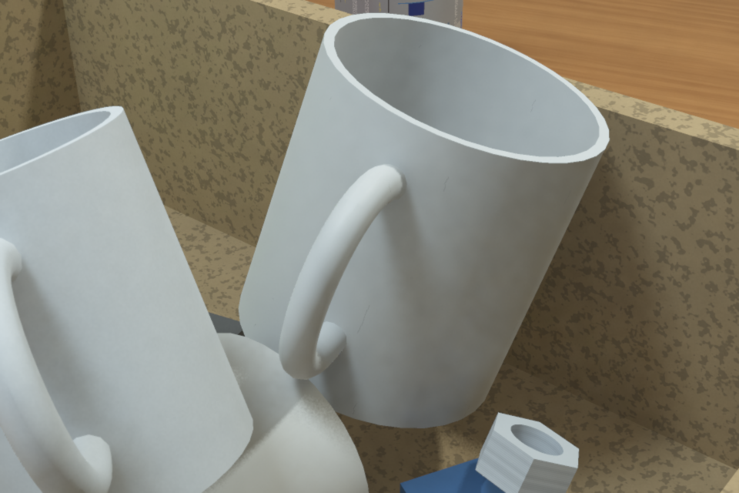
Operator: Depth to the spot at pixel (x=573, y=343), please. (in centimeters) A rough figure will do.
Robot: 42
Operator: Estimate depth: the spot at pixel (x=523, y=105). (in centimeters) A rough figure will do.
Robot: 37
Operator: Estimate the camera's range to the mug located at (x=436, y=226). (in centimeters) A rough figure will do.
Robot: 31
Operator: What distance is the nut located at (x=525, y=462) from the camera at (centimeters)? A rough figure will do.
Robot: 32
Operator: what is distance of the spot at pixel (x=312, y=125) to the camera
(in centimeters) A rough figure will do.
Robot: 32
